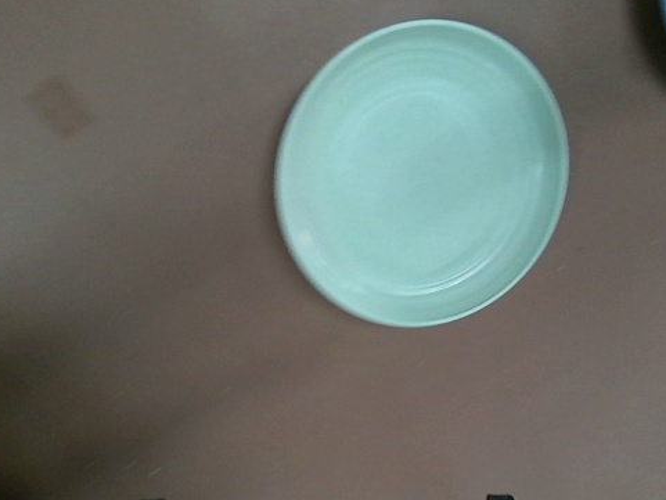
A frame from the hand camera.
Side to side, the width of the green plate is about 20.5 centimetres.
